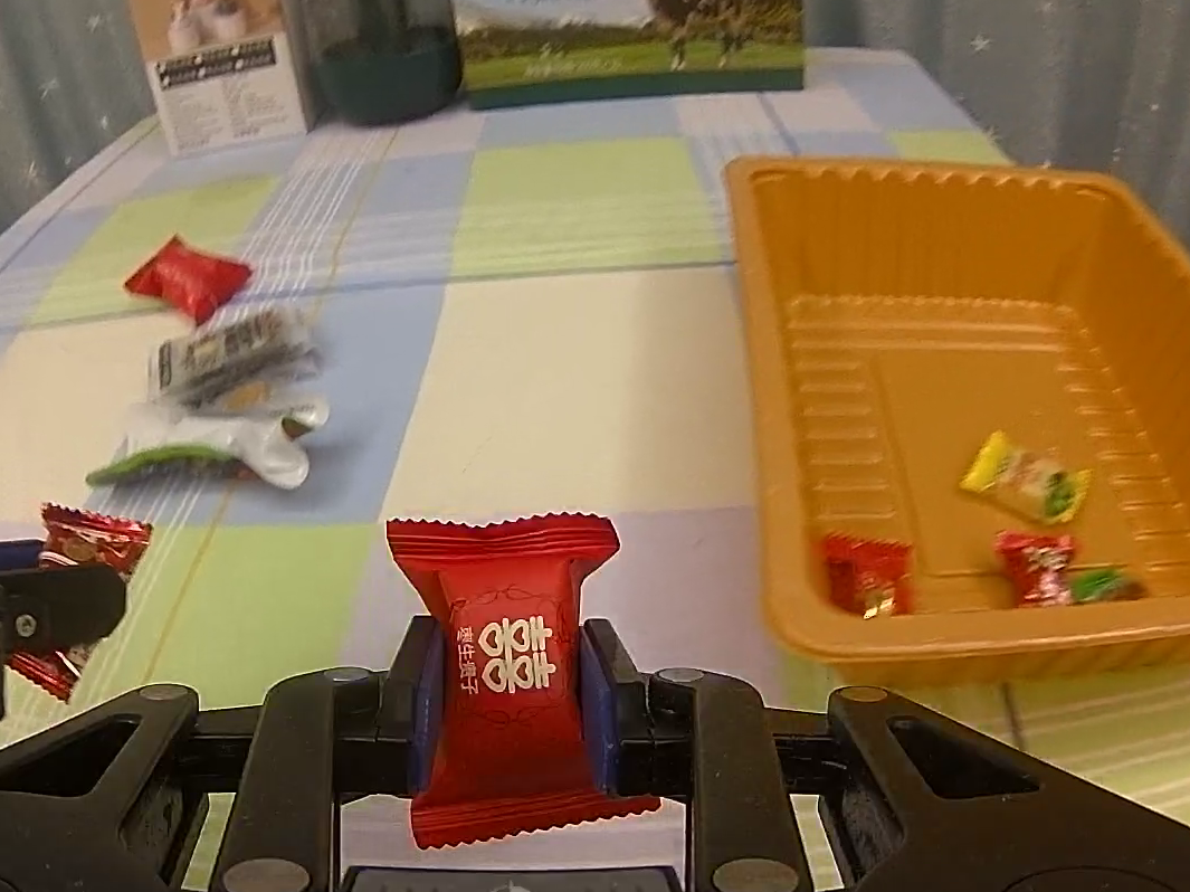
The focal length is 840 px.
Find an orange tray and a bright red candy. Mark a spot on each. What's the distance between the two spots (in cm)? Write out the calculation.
Orange tray: at (924, 309), depth: about 37.1 cm
Bright red candy: at (502, 586), depth: about 14.1 cm
Gap in the image plane: about 22.2 cm
Depth gap = 37.1 - 14.1 = 23.0 cm
Total distance = sqrt(gap in the image plane^2 + depth gap^2) = sqrt(22.2^2 + 23.0^2) = 32.0 cm
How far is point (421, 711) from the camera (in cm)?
9.9
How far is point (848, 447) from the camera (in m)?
0.311
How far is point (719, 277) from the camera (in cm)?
41.6
